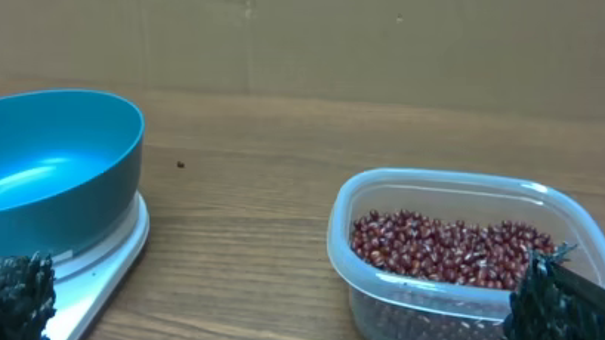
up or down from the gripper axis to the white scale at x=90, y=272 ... Down
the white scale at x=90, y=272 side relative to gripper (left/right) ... Left
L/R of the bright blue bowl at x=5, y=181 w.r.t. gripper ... Left
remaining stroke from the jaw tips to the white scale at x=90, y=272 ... 0.17 meters
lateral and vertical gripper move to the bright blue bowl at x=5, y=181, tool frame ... 0.23 meters to the left, then 0.14 meters down
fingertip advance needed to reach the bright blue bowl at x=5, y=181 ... 0.25 meters
